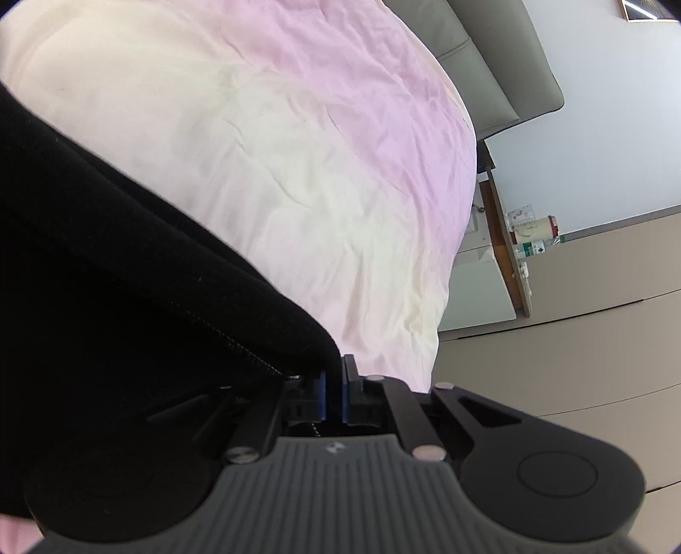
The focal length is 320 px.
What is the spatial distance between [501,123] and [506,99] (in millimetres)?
79

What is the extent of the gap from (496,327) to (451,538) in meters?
1.27

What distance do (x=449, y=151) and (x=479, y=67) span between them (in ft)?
1.24

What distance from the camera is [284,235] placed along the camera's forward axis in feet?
0.82

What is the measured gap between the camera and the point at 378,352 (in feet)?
1.10

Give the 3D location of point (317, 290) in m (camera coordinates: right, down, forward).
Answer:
(-0.018, 0.002, 0.272)

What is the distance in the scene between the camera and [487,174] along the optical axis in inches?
35.44

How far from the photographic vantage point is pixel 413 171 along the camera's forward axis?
386 mm

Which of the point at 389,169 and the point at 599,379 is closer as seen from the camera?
the point at 389,169

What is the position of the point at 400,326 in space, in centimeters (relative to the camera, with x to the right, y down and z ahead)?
(7.3, 4.4, 36.6)

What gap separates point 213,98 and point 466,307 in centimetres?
100.6

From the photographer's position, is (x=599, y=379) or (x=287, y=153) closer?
(x=287, y=153)

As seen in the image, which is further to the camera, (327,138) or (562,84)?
(562,84)

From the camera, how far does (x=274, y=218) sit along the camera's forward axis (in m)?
0.24

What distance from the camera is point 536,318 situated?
3.576ft

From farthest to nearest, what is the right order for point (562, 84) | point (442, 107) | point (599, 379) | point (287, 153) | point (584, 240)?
point (584, 240), point (599, 379), point (562, 84), point (442, 107), point (287, 153)

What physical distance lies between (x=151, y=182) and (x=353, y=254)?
0.633ft

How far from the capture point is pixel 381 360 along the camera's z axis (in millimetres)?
337

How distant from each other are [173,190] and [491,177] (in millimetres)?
932

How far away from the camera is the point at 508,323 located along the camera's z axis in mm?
1130

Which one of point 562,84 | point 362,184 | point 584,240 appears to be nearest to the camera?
point 362,184

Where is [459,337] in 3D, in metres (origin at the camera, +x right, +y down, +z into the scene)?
(0.515, 0.208, 1.277)

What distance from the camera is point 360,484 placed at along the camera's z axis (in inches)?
1.91
